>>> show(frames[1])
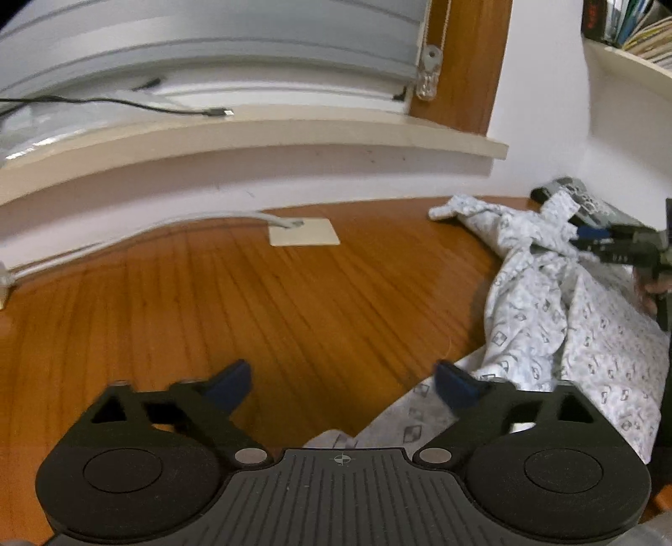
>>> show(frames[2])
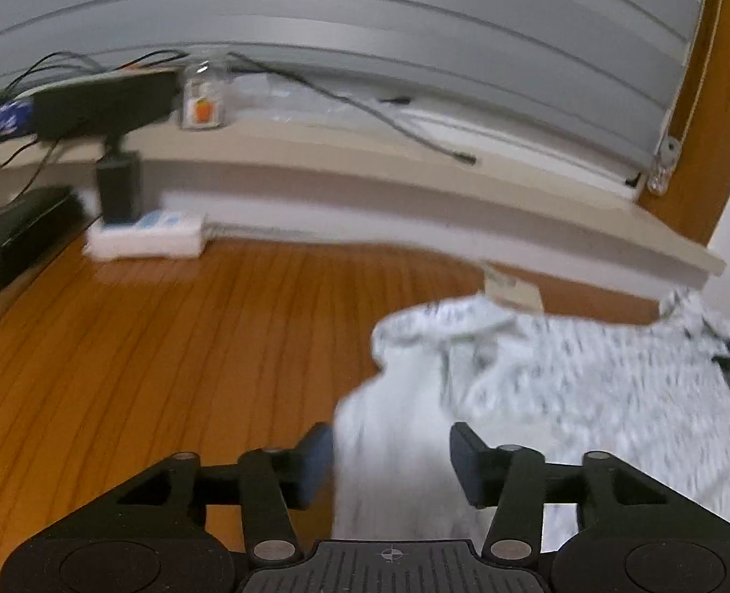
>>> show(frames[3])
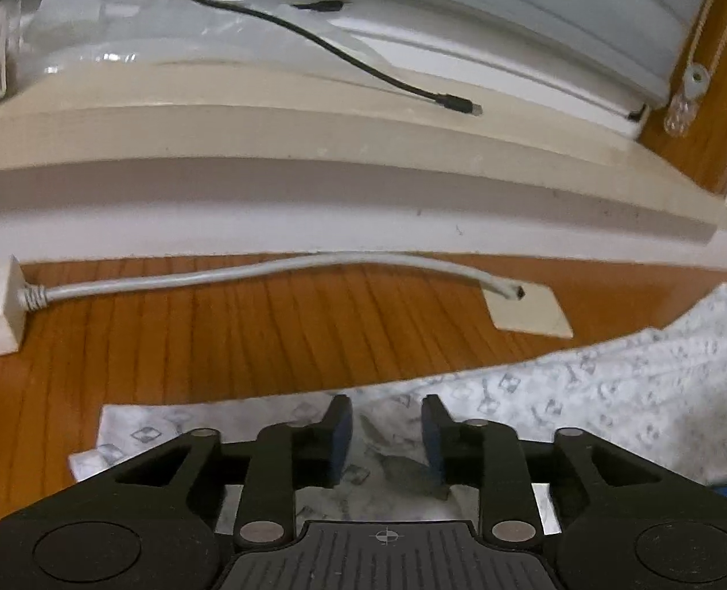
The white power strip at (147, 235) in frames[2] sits 340 millimetres from the camera.
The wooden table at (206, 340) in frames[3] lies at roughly 212 millimetres from the camera.
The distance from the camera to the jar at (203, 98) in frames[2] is 326 millimetres.
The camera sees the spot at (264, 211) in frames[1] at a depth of 341 millimetres.
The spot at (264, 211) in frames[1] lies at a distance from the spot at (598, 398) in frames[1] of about 374 millimetres.
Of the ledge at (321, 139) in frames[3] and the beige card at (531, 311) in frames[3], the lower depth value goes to the ledge.
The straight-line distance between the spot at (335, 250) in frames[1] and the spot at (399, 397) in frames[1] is 160 millimetres.
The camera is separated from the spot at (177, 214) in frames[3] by 236 millimetres.
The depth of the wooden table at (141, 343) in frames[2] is 262 millimetres.
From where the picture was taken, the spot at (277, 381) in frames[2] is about 256 millimetres away.
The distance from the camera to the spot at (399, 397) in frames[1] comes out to 177 millimetres.
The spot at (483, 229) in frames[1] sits 363 millimetres from the camera.
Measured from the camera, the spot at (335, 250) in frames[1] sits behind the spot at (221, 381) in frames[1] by 193 millimetres.
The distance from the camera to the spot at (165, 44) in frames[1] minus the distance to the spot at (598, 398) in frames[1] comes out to 52 millimetres.
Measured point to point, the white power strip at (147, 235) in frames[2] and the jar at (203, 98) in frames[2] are 138 millimetres apart.
